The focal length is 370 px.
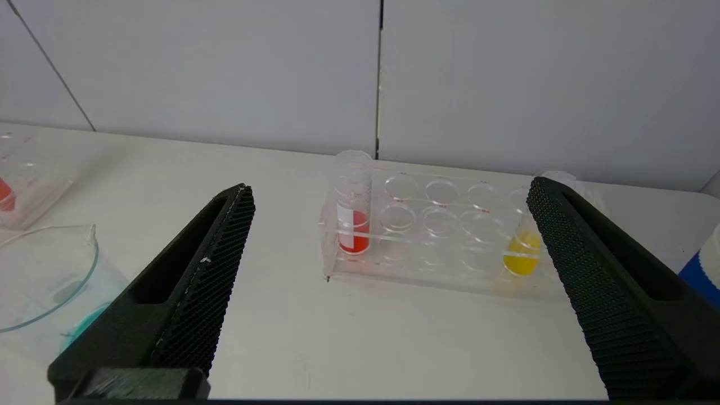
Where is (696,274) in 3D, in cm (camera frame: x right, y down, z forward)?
(25.3, 5.1, 27.6)

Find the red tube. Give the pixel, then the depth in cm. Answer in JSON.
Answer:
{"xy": [354, 205], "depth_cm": 28.9}

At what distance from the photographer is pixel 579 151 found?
0.427 metres

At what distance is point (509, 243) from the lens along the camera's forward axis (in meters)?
0.311

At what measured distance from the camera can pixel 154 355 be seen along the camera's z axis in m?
0.066

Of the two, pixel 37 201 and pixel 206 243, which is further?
pixel 37 201

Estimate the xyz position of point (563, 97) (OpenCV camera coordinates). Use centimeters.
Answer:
(21.2, -11.6, 38.4)

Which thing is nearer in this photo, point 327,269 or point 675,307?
point 675,307

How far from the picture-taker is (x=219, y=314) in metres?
0.093

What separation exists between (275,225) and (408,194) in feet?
0.493

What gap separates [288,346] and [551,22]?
37.0 cm

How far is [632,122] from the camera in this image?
39.4 cm

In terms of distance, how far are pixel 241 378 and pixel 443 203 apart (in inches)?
8.54

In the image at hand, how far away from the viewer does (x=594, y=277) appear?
0.087m

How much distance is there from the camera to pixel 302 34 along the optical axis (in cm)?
37.3

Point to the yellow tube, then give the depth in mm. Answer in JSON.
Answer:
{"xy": [522, 253], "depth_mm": 296}

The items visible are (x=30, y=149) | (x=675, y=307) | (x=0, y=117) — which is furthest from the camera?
(x=0, y=117)

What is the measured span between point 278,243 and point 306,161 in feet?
0.423

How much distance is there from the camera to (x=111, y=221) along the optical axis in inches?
15.49
